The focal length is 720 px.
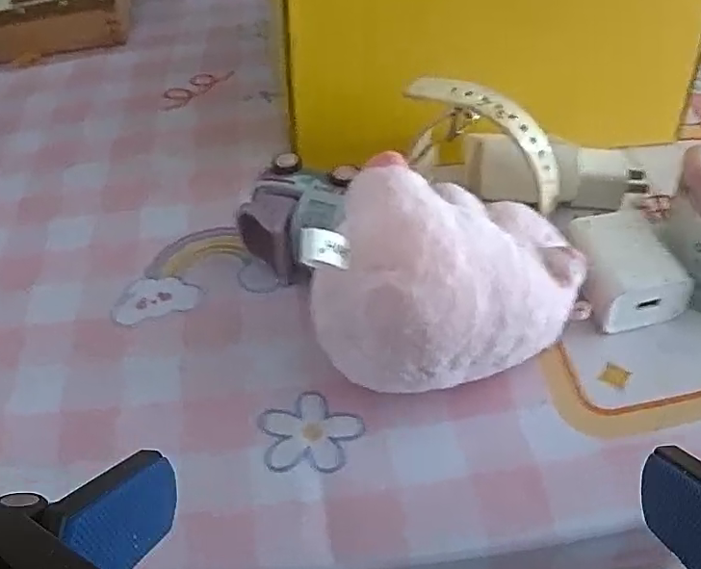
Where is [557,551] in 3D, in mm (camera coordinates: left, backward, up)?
(-70, -229, -93)

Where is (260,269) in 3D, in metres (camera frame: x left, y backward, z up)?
(0.042, -0.333, 0.007)

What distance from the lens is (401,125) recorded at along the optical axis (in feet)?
1.205

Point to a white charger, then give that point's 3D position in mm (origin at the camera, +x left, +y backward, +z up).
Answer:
(632, 268), at (-120, -291, 7)

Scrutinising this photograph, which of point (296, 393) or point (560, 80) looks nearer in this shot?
point (296, 393)

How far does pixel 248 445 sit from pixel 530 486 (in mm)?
104

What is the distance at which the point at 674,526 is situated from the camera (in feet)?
0.376

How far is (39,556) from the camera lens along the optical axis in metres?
0.081

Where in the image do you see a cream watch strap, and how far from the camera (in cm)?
(502,118), 27.9 cm

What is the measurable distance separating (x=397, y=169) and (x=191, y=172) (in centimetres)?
17.7

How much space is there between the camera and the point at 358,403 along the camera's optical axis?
276 millimetres

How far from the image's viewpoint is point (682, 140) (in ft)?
1.351

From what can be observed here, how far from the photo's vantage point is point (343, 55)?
1.093 feet

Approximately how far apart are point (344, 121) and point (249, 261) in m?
0.087

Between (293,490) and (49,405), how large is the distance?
110mm

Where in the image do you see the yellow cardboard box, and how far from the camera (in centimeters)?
(497,51), 34.3 centimeters

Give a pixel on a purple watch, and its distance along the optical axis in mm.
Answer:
(280,219), 307 mm

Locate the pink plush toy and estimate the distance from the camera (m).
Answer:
(439, 292), 0.233 m

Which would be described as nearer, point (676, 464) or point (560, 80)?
point (676, 464)

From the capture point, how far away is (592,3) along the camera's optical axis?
0.330 meters

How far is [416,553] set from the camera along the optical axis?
0.751ft

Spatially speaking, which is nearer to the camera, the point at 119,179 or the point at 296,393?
the point at 296,393
